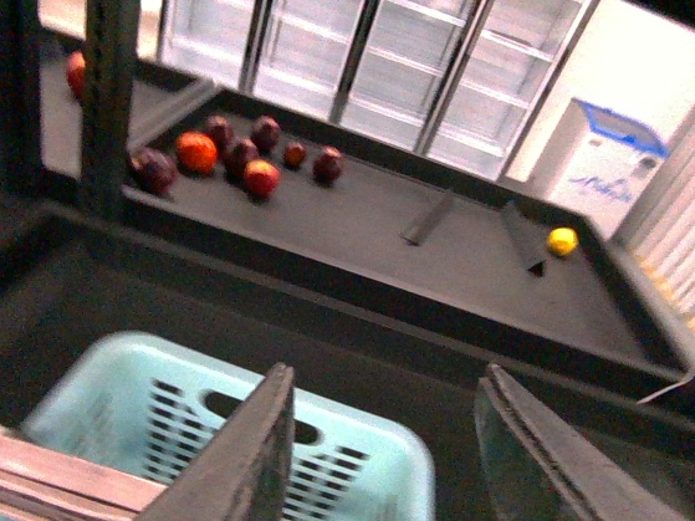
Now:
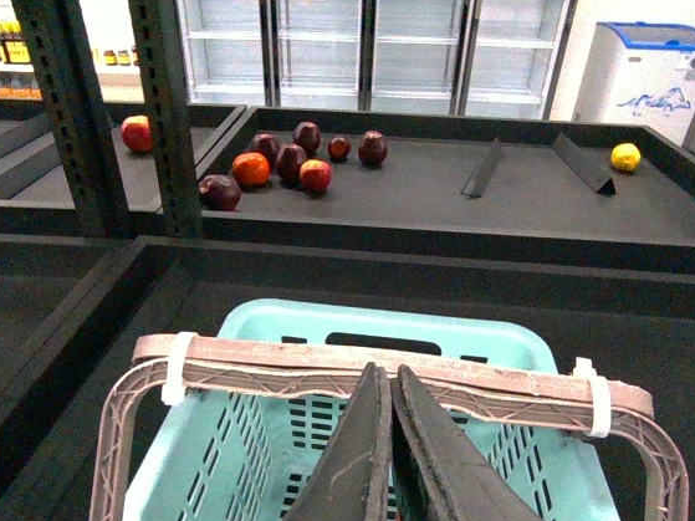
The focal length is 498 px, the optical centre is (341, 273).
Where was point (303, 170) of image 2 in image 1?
[249, 171]
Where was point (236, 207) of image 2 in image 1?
[170, 190]
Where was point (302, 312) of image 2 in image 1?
[184, 362]
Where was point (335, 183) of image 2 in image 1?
[280, 191]
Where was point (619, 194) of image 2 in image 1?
[547, 278]
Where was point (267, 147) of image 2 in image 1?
[221, 134]
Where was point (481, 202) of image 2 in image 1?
[418, 251]
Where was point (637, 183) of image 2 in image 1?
[565, 270]
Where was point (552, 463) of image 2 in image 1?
out of view
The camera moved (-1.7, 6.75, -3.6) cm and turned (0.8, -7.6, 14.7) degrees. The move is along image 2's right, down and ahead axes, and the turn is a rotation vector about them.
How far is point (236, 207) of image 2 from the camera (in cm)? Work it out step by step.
Match in image 1: (170, 190)
Lens distortion: small
Corrected for the turn = (170, 190) rotated by (-0.8, 7.6, -14.7) degrees = (227, 236)
Shift in y = 236 − 207 = 29 px
Pixels from centre = 236 − 273 = -37 px
Depth = (focal length × move down − pixels from centre × move ahead) ÷ shift = (498 × 6.75 − (-37) × (-3.6)) ÷ 29 = (3361.5 − 133.2) ÷ 29 = 3228.3 ÷ 29 = 111.3 cm
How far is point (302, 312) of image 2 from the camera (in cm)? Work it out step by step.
Match in image 1: (184, 362)
Lens distortion: small
Corrected for the turn = (184, 362) rotated by (-0.8, 7.6, -14.7) degrees = (281, 394)
Shift in y = 394 − 312 = 82 px
Pixels from centre = 394 − 273 = 121 px
Depth = (focal length × move down − pixels from centre × move ahead) ÷ shift = (498 × 6.75 − 121 × (-3.6)) ÷ 82 = (3361.5 − (-435.6)) ÷ 82 = 3797.1 ÷ 82 = 46.3 cm
